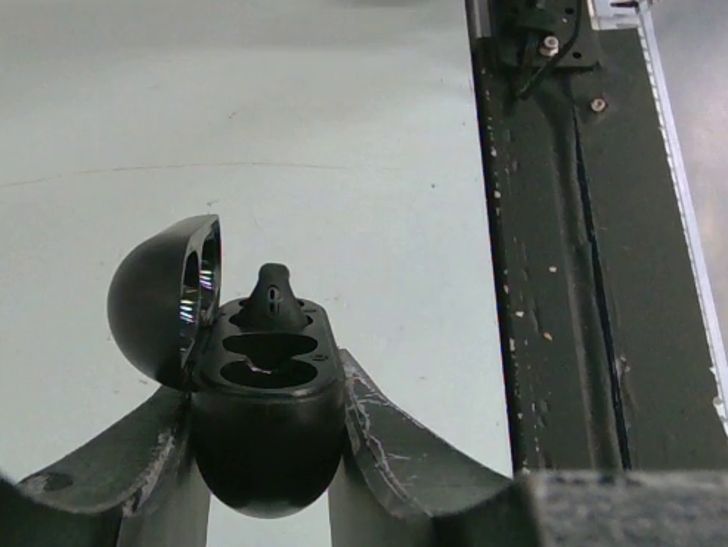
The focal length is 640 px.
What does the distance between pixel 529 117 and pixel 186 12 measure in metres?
0.27

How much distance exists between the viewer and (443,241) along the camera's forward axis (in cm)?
42.6

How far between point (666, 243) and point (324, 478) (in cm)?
41.3

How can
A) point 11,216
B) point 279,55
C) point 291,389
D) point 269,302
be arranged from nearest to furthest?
1. point 291,389
2. point 269,302
3. point 11,216
4. point 279,55

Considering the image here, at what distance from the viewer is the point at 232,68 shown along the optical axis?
0.46 meters

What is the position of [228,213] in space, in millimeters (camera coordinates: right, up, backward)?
(-92, 40, -420)

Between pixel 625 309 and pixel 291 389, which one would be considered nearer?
pixel 291 389

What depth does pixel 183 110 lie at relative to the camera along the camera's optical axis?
1.462ft

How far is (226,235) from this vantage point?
41.4cm

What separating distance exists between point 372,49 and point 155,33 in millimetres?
165

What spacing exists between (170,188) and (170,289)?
350 mm

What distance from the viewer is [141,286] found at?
94mm

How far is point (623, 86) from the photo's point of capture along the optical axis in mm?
477

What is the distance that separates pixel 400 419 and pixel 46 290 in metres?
0.36

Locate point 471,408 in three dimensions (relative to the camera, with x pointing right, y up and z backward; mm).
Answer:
(62, -81, -388)

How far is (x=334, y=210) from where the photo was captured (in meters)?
0.43

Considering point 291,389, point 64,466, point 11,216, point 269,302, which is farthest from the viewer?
point 11,216

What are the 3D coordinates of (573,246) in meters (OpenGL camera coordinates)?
(0.133, 0.017, -0.429)

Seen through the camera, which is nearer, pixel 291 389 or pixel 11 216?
pixel 291 389

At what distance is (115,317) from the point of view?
3.80 inches

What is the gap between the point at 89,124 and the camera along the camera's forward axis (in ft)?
1.43

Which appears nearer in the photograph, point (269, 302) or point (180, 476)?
point (180, 476)

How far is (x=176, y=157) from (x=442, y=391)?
236mm
